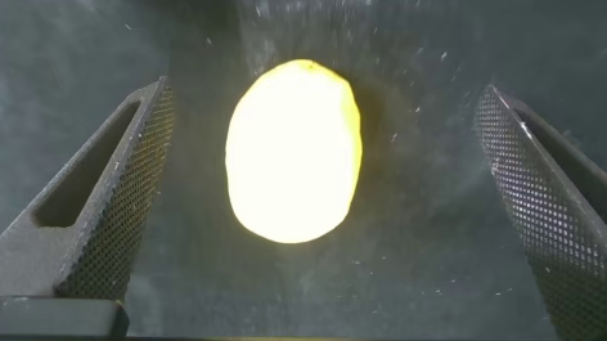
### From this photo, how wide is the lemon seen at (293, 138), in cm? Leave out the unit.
5.6

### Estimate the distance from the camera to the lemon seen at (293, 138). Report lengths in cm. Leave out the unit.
16.3

